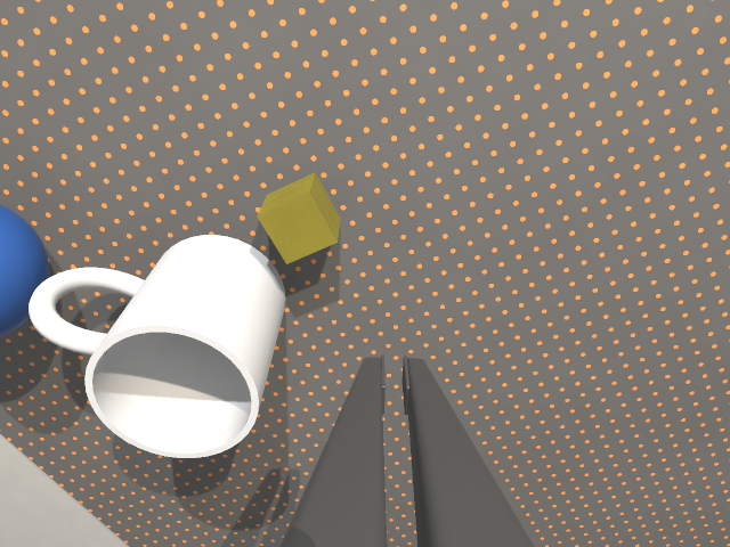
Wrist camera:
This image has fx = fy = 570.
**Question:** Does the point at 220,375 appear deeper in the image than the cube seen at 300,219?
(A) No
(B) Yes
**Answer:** B

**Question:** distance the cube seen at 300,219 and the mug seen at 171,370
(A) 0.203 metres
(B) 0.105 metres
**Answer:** B

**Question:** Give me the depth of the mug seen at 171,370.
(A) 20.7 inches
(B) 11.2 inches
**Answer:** B

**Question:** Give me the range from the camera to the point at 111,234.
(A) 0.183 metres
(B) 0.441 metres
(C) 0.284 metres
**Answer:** C

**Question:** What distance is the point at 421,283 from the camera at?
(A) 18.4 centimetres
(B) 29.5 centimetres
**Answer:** B

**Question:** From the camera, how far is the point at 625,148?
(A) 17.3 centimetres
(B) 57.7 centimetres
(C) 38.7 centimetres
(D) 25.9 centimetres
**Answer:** D

